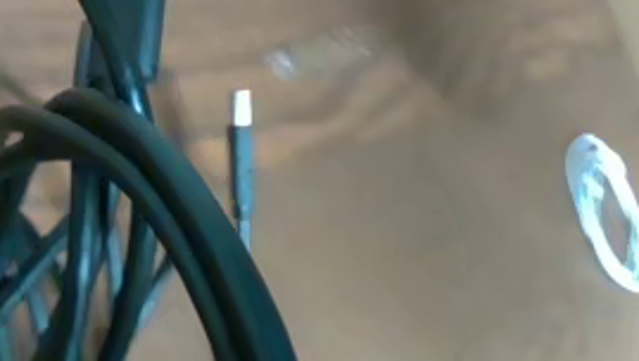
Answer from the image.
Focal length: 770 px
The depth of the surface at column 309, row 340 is 0.316 meters.
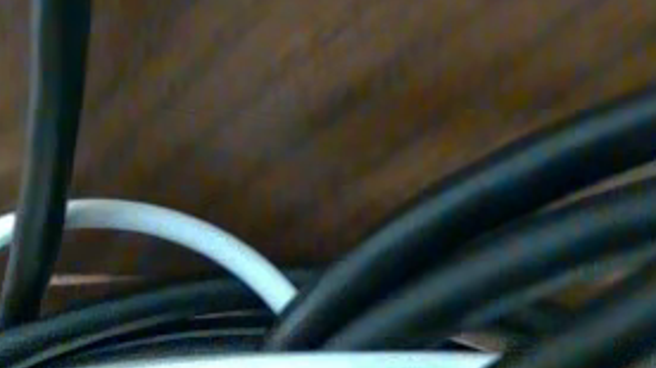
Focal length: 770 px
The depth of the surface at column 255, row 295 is 0.078 meters.
